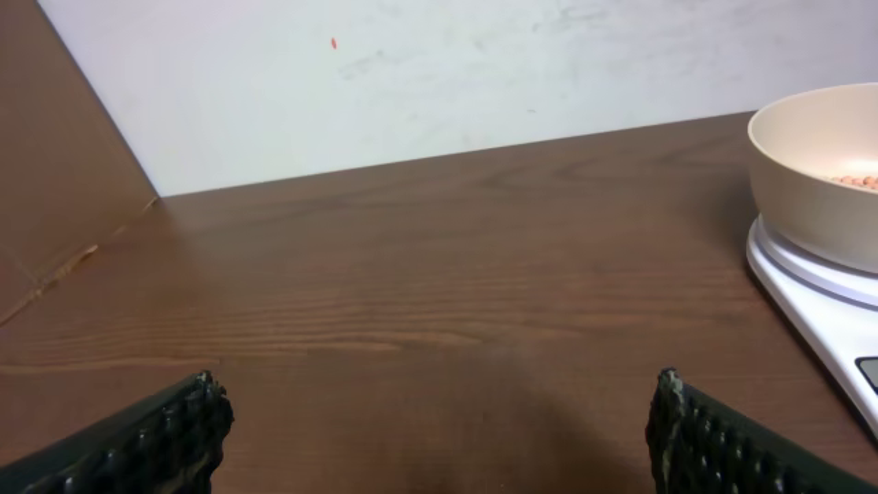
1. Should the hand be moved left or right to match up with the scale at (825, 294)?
Right
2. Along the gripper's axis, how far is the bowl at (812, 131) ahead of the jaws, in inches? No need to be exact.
Roughly 10 inches
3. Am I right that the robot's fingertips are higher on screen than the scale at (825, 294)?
No
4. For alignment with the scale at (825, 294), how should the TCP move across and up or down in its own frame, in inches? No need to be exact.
Right 9 inches; down 3 inches
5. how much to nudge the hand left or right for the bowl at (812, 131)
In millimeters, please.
Right 270 millimeters
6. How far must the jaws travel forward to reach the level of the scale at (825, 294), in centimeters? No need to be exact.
Roughly 15 centimeters
